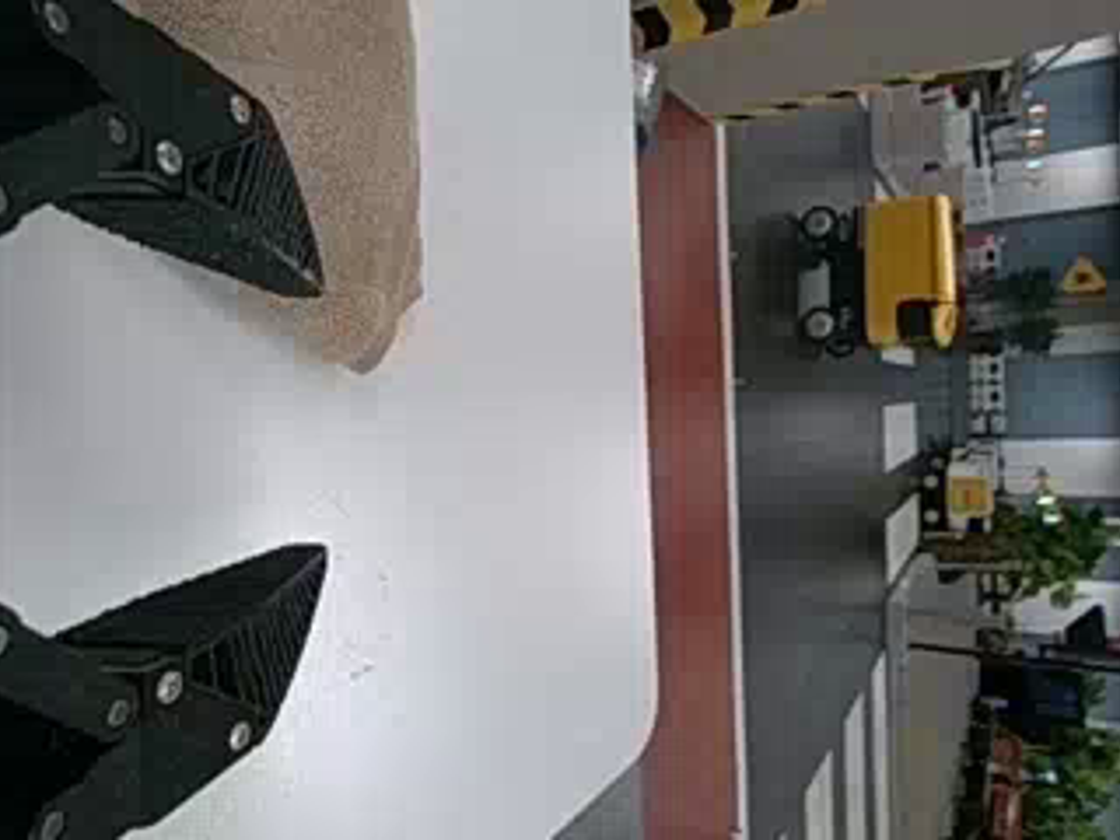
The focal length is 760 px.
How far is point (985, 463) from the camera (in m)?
8.316
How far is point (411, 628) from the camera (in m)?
0.339
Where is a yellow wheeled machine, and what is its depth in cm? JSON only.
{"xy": [880, 285], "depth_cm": 379.6}
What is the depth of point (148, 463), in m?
0.242
